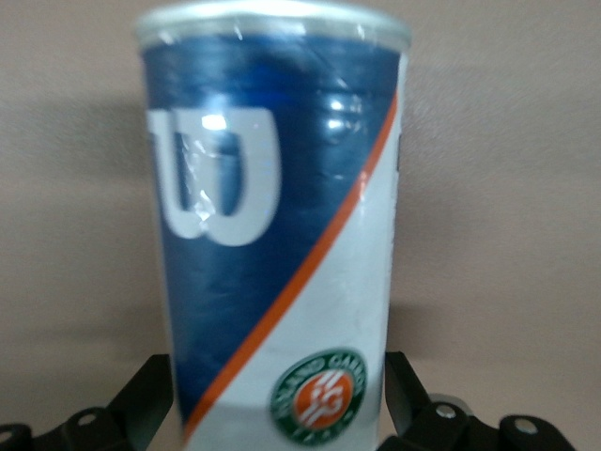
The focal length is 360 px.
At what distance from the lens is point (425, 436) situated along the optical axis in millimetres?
93

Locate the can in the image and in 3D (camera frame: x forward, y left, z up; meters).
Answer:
(282, 235), at (0.089, 0.005, -0.002)

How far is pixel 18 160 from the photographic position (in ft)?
0.495

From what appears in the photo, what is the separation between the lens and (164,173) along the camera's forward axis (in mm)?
93

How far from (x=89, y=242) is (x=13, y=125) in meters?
0.056

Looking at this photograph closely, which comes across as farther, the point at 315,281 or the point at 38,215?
the point at 38,215

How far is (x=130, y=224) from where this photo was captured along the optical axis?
15.7 cm

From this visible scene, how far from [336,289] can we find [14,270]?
15.6 centimetres

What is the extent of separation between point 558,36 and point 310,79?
0.380 feet

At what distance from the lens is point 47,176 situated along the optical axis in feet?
0.500

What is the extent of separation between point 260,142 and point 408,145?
8.3cm

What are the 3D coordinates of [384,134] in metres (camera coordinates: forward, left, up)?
(0.094, -0.021, 0.024)

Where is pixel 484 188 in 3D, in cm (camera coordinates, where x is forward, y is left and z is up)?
(15.1, -7.6, 1.6)

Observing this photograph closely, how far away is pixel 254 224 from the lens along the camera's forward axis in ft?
0.290

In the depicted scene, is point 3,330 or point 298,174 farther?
point 3,330

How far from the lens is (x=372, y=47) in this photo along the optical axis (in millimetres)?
86

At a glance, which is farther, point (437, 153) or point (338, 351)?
point (437, 153)

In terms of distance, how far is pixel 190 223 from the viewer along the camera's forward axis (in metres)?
0.093
